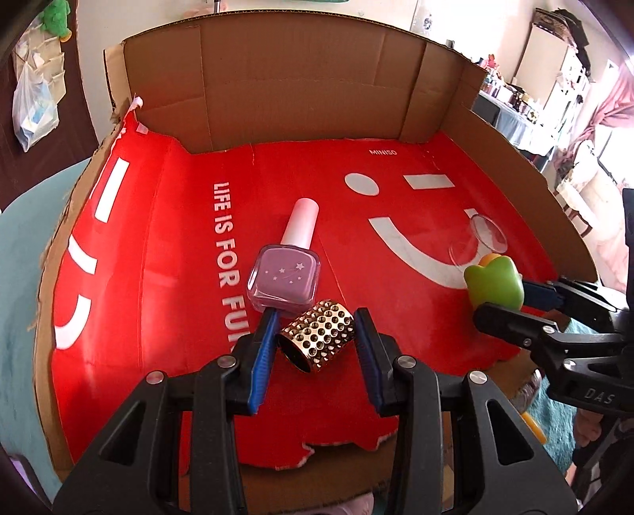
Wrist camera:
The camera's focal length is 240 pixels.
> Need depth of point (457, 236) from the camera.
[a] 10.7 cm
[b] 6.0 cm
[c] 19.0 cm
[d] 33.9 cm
[c]
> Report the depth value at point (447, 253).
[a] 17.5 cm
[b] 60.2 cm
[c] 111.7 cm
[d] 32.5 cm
[a]
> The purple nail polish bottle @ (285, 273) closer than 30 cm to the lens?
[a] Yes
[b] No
[a]
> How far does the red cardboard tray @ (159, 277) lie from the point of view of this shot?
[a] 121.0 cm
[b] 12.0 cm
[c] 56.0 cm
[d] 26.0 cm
[b]
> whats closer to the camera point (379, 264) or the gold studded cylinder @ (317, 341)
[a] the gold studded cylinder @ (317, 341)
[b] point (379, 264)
[a]
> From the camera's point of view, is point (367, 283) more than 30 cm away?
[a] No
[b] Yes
[a]
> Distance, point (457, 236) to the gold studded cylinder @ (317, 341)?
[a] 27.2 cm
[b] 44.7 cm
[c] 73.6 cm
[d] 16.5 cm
[d]
